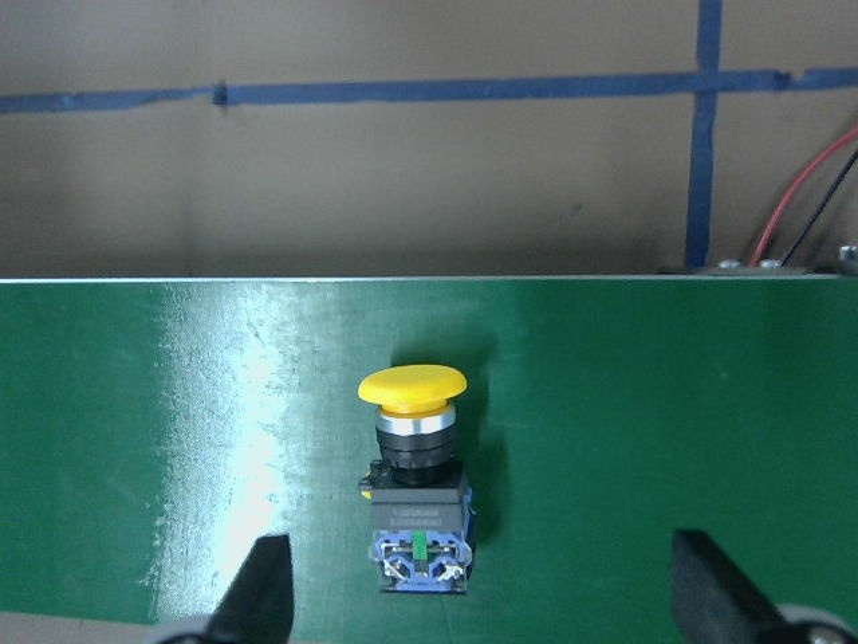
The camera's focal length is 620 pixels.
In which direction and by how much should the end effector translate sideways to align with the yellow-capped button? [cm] left by 1.7 cm
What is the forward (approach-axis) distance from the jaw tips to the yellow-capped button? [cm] ~6.4 cm
